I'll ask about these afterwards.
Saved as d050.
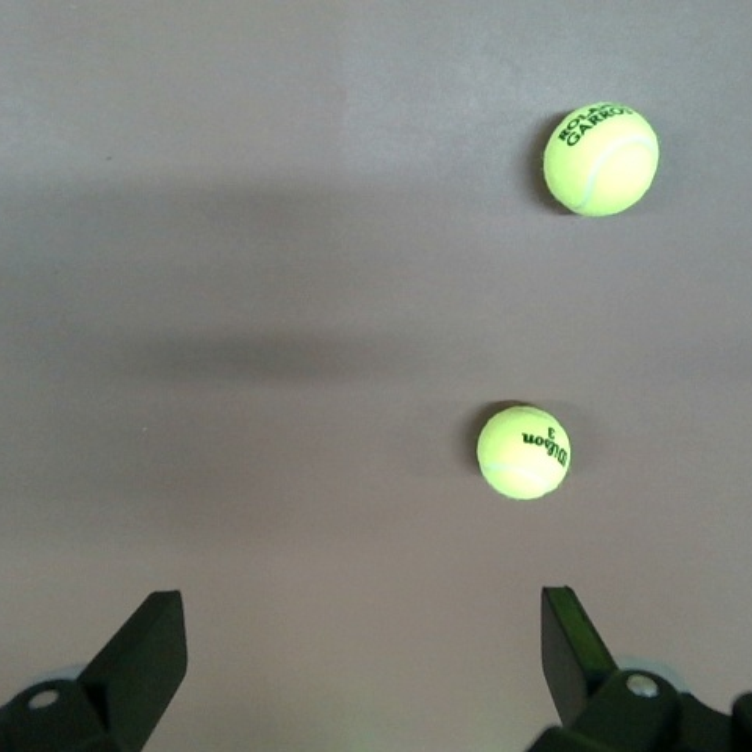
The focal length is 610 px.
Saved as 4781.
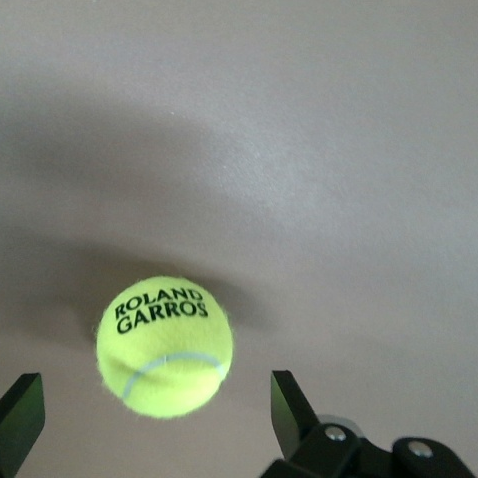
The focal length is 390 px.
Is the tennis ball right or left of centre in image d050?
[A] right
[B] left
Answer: [A]
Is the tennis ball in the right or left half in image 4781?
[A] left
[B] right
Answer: [A]
